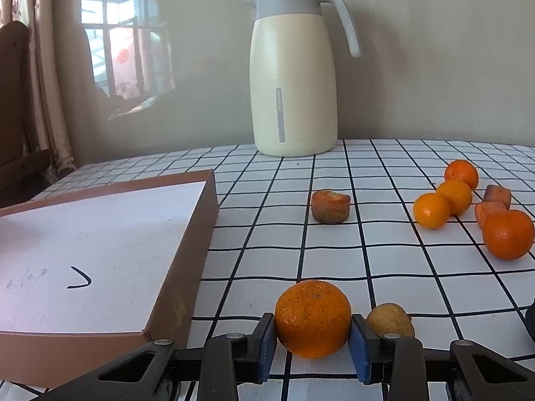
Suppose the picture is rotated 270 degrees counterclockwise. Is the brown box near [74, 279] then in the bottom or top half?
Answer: Top
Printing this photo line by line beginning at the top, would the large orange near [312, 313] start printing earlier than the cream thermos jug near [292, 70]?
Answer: No
